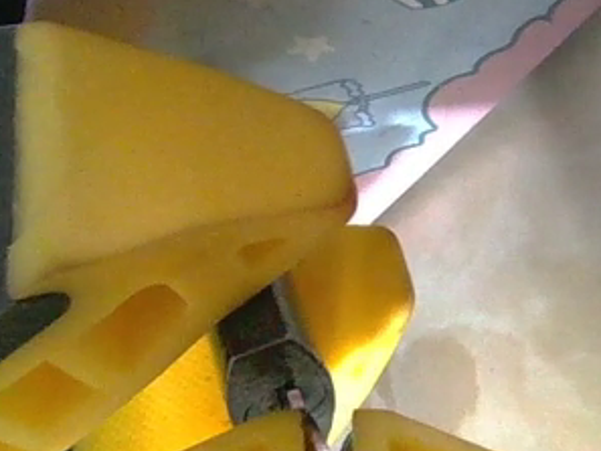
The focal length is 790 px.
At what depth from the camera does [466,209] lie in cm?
14.2

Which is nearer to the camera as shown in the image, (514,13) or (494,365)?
(514,13)

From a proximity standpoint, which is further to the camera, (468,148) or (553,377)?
(468,148)

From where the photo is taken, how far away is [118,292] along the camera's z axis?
78mm

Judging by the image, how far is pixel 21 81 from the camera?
0.08 meters

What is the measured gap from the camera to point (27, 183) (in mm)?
74

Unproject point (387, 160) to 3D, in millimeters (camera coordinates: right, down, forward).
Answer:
(15, -11, 132)

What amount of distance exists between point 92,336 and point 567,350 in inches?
2.70

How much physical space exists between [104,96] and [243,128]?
0.055ft

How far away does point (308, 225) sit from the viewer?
92 millimetres

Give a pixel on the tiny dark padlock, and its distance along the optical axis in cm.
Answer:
(266, 365), 10.2 cm

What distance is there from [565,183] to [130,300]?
0.227ft

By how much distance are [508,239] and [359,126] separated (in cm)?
3.2

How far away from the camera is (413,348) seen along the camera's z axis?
0.15 metres

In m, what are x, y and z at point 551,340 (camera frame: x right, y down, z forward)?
(0.037, 0.017, 0.119)

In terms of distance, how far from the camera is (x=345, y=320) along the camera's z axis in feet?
0.35

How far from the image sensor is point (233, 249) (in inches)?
3.41

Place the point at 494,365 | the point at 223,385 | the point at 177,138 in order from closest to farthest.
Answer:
the point at 177,138
the point at 223,385
the point at 494,365
